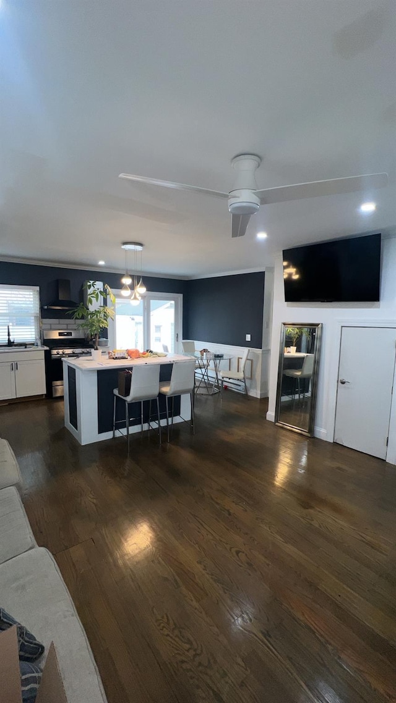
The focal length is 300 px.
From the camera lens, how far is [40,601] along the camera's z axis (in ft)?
4.07

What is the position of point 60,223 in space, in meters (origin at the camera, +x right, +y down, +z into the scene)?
(-1.54, -1.43, 3.36)

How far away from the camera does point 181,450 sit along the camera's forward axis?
3.73 meters

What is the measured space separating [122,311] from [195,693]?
21.7 ft

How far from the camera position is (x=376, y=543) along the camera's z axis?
226 cm

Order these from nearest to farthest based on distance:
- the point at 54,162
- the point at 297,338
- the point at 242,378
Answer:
the point at 54,162
the point at 297,338
the point at 242,378

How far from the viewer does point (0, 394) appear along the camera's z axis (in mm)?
5246

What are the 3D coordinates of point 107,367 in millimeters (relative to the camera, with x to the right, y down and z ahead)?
(-1110, 202, 3699)

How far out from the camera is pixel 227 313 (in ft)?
23.1

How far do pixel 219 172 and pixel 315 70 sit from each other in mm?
924

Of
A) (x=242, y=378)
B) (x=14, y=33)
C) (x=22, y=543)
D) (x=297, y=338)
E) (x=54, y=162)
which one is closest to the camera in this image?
(x=14, y=33)

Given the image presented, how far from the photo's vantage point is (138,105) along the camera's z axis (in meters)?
1.43

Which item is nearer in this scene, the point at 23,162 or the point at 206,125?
the point at 206,125

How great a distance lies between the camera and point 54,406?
5332mm

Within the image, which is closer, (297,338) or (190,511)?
(190,511)

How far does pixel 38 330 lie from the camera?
6.04 m

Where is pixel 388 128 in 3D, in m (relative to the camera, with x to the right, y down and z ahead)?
(0.98, -1.15, 1.54)

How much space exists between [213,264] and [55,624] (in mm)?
5534

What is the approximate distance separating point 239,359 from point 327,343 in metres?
2.67

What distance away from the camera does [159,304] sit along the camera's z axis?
310 inches

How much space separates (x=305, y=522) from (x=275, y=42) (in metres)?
2.93

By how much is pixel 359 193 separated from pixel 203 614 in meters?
3.00

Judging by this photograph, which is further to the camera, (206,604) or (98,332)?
(98,332)
